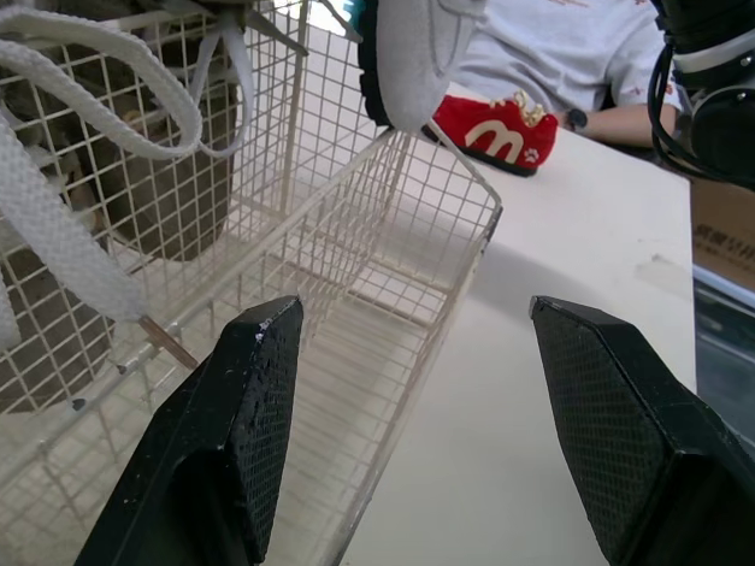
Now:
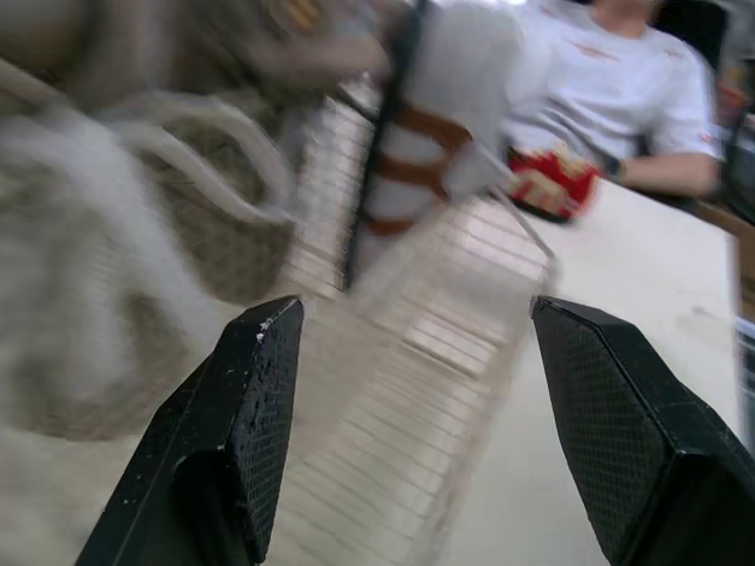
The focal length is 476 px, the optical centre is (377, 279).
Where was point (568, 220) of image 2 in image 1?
[529, 172]
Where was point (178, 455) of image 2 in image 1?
on the gripper
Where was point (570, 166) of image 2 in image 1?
[531, 117]
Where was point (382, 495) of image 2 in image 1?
[327, 447]
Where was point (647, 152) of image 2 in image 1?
[612, 103]
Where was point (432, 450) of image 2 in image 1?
[381, 401]
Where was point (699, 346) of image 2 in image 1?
[653, 291]
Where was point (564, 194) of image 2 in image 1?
[524, 145]
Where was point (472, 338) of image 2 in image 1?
[426, 289]
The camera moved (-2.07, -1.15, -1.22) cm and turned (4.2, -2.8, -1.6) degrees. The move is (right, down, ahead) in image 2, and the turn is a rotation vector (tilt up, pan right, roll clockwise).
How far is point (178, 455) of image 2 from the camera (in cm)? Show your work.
Same point in image 1: it moves with the camera, so can't triangulate
Estimated depth ≈ 5.7 cm
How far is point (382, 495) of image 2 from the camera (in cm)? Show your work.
Same point in image 1: (327, 447)
Lens distortion: small
With the camera's turn undone = (327, 447) rotated by (-4.2, 2.8, 1.6) degrees = (344, 485)
Parallax in x = 344 − 382 = -38 px
Pixels from centre = 344 − 377 = -33 px
Depth = (focal length × move right − pixels from centre × move ahead) ÷ parallax = (476 × (-2.07) − (-33) × (-1.22)) ÷ (-38) = (-985.32 − 40.26) ÷ (-38) = -1025.58 ÷ (-38) = 27.0 cm
